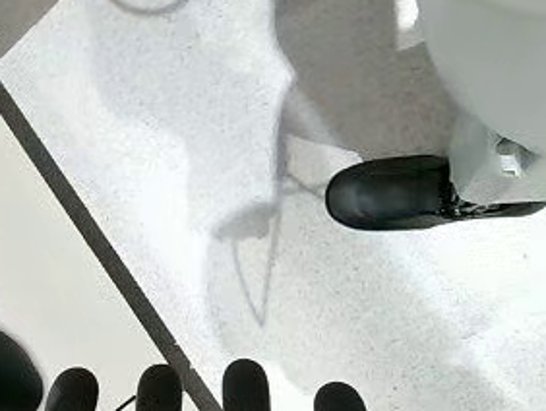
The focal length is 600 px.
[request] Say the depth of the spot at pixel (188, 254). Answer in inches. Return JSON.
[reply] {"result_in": 24.9}
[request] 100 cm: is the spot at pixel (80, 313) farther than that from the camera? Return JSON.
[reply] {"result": false}
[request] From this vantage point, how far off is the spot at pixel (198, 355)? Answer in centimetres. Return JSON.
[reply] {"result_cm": 62.5}
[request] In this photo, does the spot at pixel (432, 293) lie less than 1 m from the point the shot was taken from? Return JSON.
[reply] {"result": true}
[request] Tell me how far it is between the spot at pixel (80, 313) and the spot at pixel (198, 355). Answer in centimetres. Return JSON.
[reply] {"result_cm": 17.4}
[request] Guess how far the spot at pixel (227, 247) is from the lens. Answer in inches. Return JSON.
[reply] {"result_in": 24.7}
